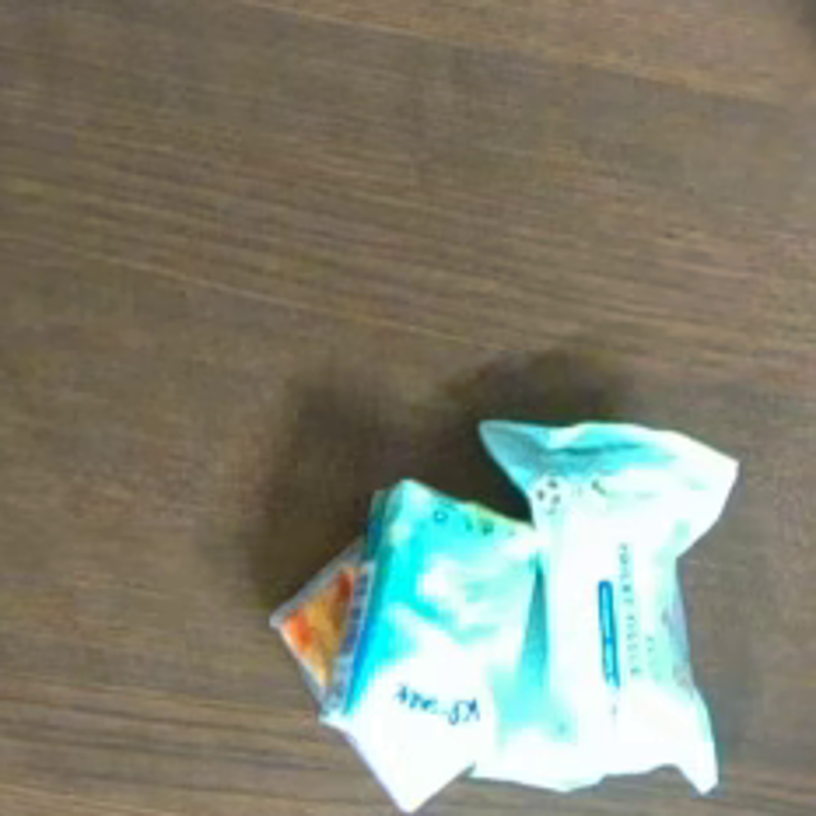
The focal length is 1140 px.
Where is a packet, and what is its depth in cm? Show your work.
Pixel: (604, 716)
Endpoints: (600, 776), (610, 426)
Size in pixels = √((610 − 600)² + (776 − 426)²) = 350 px
Actual size ≈ 10.9 cm
Distance = focal length × actual size / size in pixels = 1140 × 10.9 / 350 = 35.5 cm
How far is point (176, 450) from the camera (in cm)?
39.2
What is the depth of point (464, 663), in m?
0.34
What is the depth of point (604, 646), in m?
0.34
